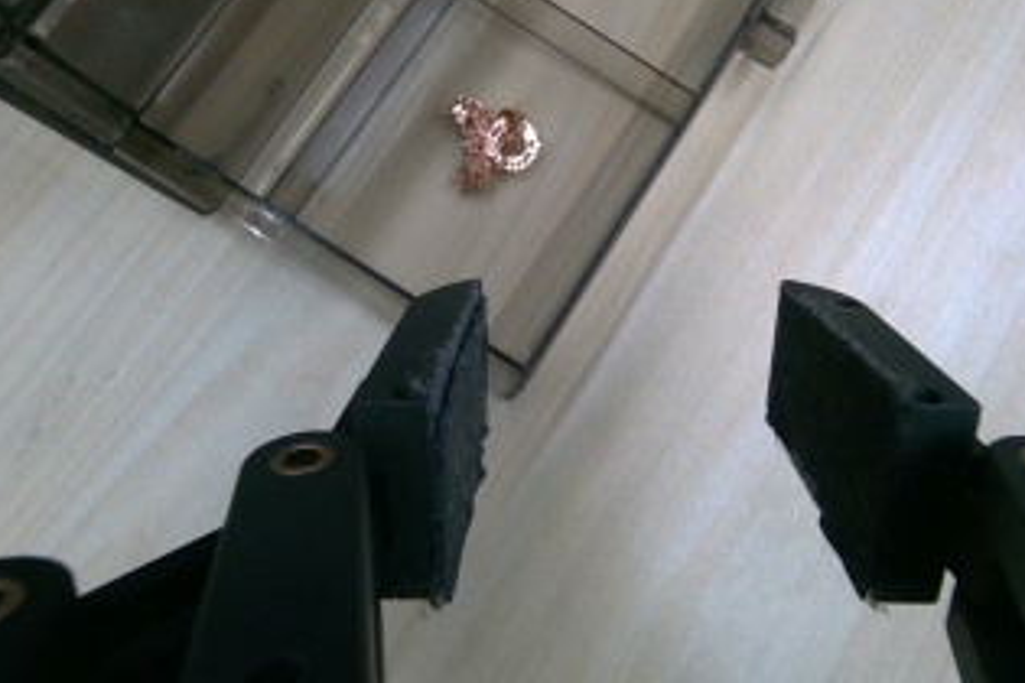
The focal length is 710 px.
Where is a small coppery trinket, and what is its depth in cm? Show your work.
Pixel: (499, 138)
Edges: (463, 145), (538, 138)
Span in pixels = sqrt((538 - 463)^2 + (145 - 138)^2) = 75 px
Real span: about 1.8 cm
Depth = focal length * real span / span in pixels = 710 * 1.8 / 75 = 17.0 cm
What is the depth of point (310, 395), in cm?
16.1
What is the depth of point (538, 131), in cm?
17.4
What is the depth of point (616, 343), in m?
0.167
